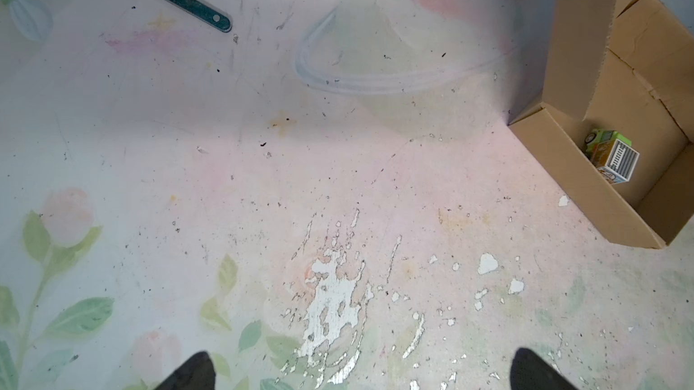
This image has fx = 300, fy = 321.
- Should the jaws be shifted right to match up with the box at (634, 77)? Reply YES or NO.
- YES.
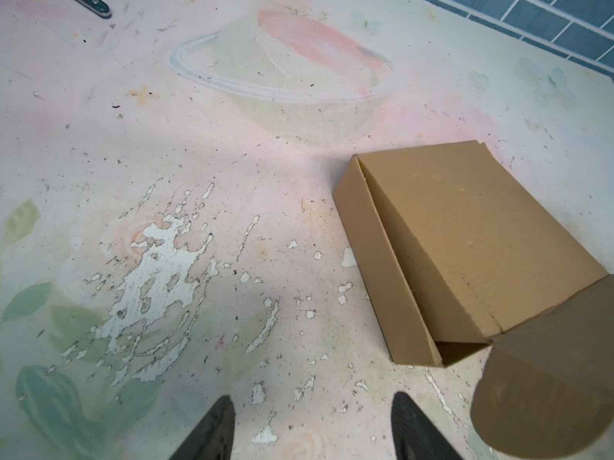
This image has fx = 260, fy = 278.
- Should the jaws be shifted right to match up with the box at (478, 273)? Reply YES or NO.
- YES.
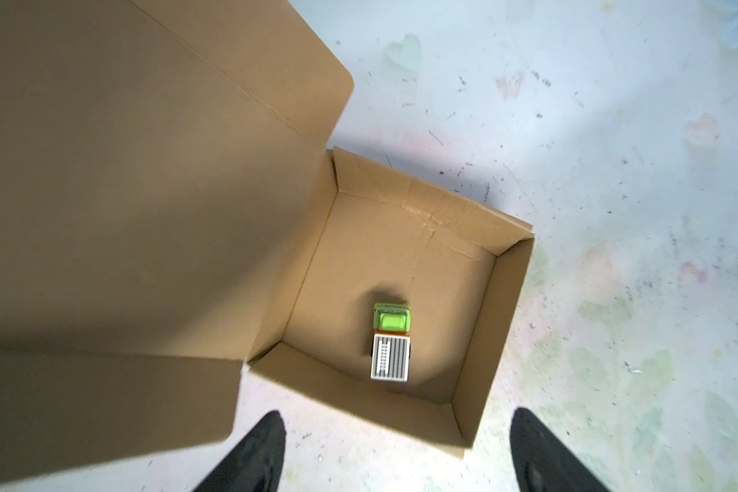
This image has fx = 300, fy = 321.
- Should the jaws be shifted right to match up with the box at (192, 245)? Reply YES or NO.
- NO.
